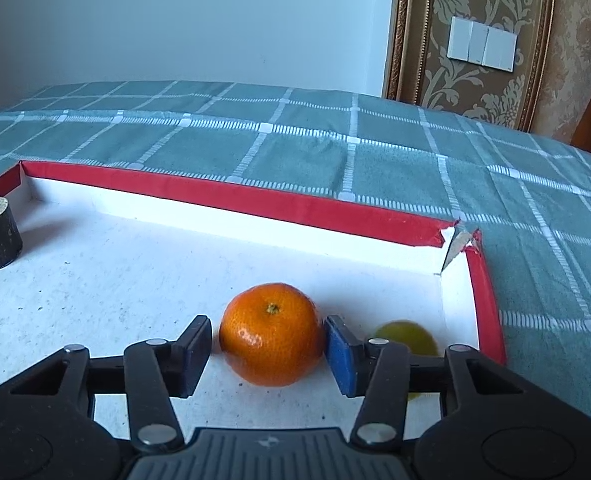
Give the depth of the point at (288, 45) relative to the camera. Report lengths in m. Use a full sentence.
From the viewpoint of this photo, the point at (288, 45) is 0.675 metres away.
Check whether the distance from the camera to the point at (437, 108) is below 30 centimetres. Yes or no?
no
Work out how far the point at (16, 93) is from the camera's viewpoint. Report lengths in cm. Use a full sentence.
Looking through the camera, the point at (16, 93) is about 64.0 centimetres away.
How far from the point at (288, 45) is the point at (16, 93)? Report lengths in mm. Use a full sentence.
In the real scene, the point at (16, 93) and the point at (288, 45) are separated by 634 millimetres, point to point.
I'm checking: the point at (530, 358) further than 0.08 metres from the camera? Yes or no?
yes
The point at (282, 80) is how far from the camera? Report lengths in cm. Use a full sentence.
The point at (282, 80) is at a depth of 71.8 centimetres.
